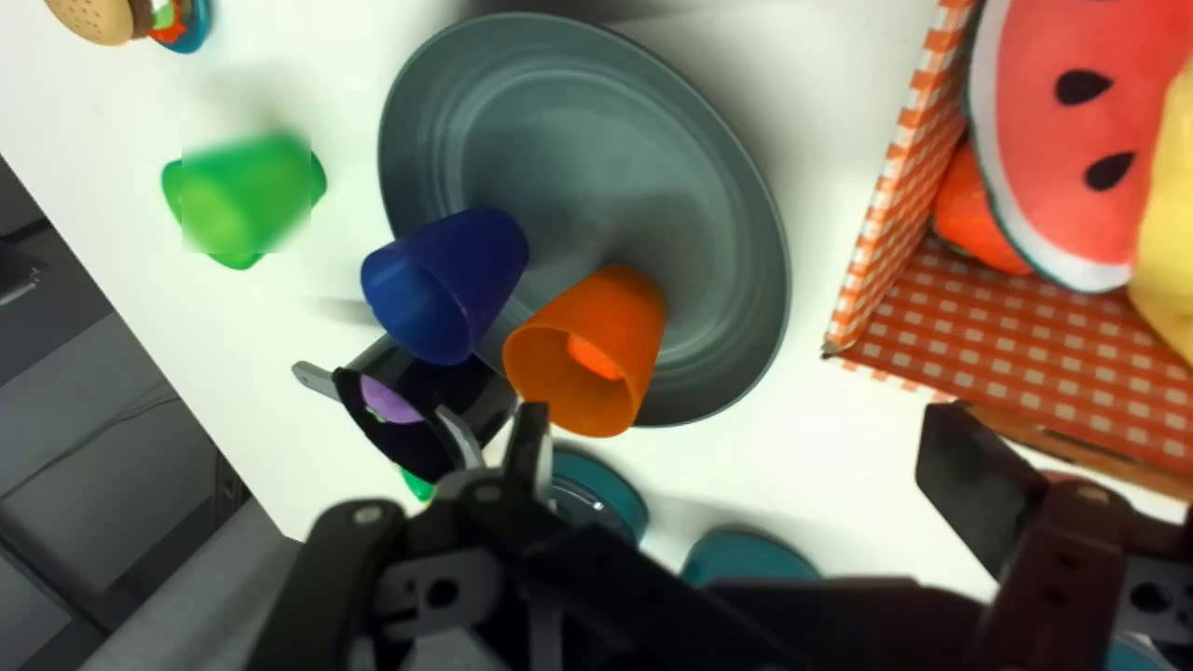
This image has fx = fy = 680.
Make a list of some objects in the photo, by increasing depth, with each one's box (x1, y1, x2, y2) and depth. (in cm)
- red checkered box: [825, 0, 1193, 496]; 24.9 cm
- orange plush toy: [935, 140, 1032, 275]; 25.3 cm
- gray plate: [379, 14, 789, 426]; 36.3 cm
- orange cup: [503, 266, 666, 437]; 38.5 cm
- green cup: [162, 134, 327, 270]; 42.8 cm
- blue cup: [362, 209, 529, 365]; 43.8 cm
- black pot: [332, 336, 517, 484]; 44.0 cm
- blue cup: [680, 528, 819, 587]; 48.8 cm

